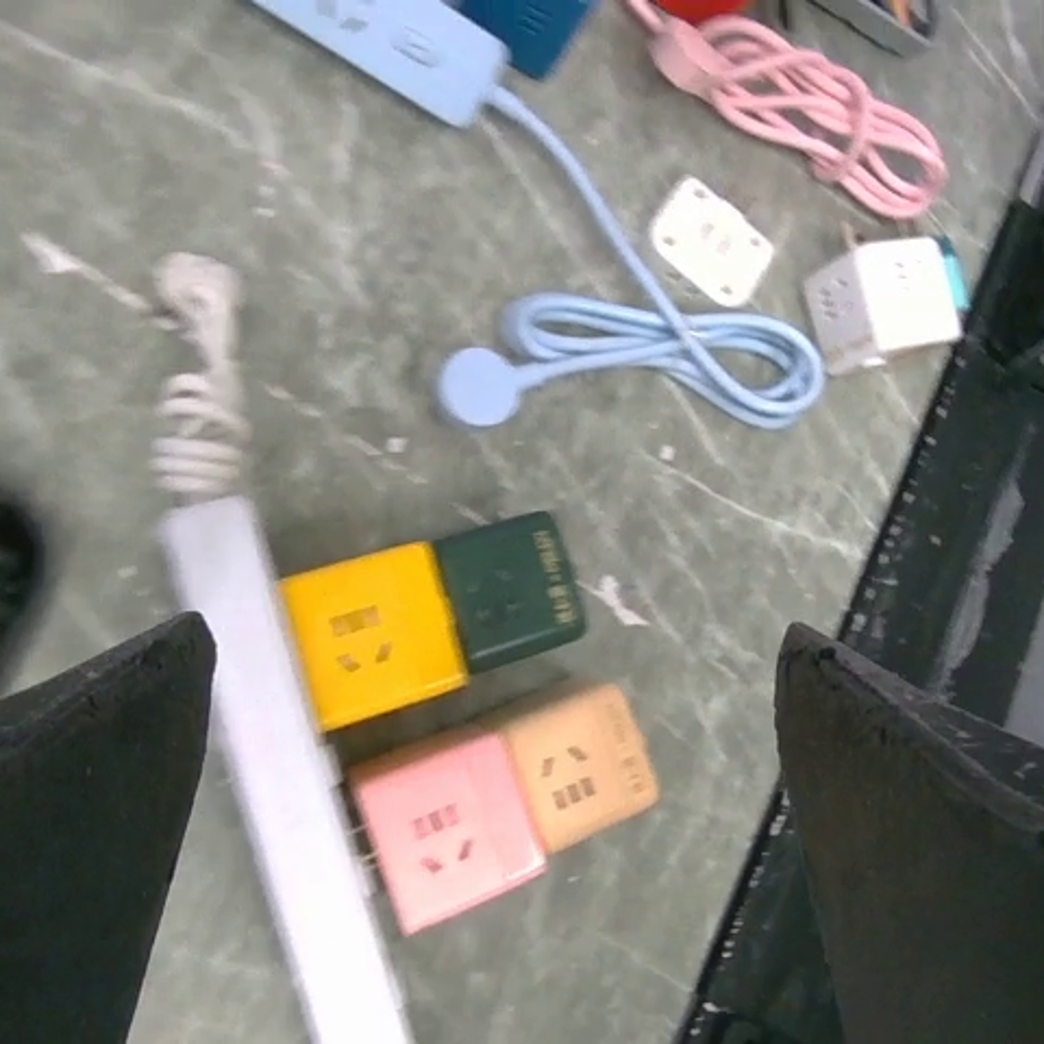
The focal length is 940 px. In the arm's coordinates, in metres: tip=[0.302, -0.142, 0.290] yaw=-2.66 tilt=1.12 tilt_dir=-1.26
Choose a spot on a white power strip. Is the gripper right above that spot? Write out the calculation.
White power strip: at (262, 723)
Going straight down, the gripper lands at: (322, 684)
Error right in the picture: about -0.022 m
Error up in the picture: about -0.014 m
Picture right, in the arm's axes = (cos(yaw), sin(yaw)) = (cos(-2.66), sin(-2.66)) = (-0.886, -0.463)
Picture up, in the arm's axes = (-sin(yaw), cos(yaw)) = (0.463, -0.886)
Move = error right * picture right + error up * picture up = -0.022 * (-0.886, -0.463) + (-0.014) * (0.463, -0.886) = (0.013, 0.023) m
Goal = tip + move = (0.302, -0.142) + (0.013, 0.023) = (0.315, -0.119) m
Distance to move = sqrt(0.013^2 + 0.023^2) = 0.026 m
Lined up (within 0.02 m)? 0.026 >= 0.02, so no
